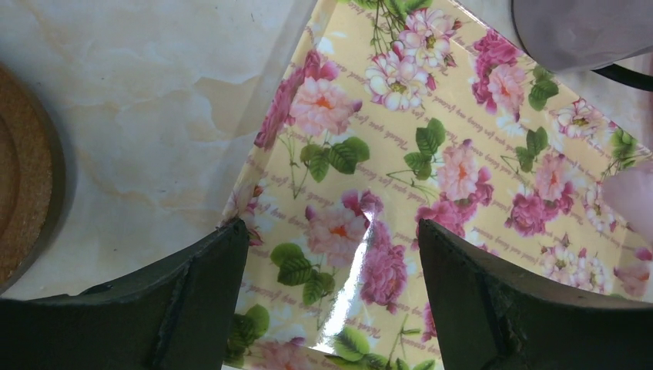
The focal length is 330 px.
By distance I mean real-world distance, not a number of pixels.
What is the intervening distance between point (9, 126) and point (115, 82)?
0.042 meters

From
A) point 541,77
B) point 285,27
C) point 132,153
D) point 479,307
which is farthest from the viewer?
point 541,77

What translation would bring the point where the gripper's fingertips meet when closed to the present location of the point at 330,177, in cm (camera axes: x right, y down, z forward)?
(-0.1, -2.3, 2.1)

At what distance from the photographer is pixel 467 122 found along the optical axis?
0.659 feet

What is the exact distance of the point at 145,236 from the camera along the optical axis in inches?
5.62

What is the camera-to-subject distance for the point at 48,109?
13.1cm

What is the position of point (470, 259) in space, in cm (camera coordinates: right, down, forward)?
(4.0, 2.2, 9.6)

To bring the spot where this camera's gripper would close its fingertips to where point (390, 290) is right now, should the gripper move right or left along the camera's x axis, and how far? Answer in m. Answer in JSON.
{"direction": "right", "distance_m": 0.032}

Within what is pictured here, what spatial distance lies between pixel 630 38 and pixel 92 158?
0.274 meters

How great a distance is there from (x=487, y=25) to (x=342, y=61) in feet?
0.317

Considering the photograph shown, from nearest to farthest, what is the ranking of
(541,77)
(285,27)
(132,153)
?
1. (132,153)
2. (285,27)
3. (541,77)

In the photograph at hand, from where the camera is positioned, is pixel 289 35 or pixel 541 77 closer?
pixel 289 35

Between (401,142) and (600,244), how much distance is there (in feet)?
0.588

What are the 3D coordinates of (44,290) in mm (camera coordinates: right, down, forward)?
(-114, 41, 130)

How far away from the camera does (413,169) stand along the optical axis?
0.187 metres

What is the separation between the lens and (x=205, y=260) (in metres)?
0.101

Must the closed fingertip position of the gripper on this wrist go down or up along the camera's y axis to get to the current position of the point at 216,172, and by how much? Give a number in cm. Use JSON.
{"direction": "up", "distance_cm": 2.5}

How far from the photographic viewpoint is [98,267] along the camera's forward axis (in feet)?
0.448

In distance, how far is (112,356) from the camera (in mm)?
60

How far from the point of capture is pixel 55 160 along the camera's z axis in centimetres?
11.6

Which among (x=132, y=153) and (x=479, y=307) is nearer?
(x=479, y=307)

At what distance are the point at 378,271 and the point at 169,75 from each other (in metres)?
0.139

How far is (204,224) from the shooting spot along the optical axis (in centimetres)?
15.1

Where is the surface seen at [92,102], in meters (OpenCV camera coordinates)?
(-0.100, -0.034, 0.137)

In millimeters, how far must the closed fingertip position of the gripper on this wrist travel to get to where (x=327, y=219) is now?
20

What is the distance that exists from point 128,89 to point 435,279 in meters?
0.148
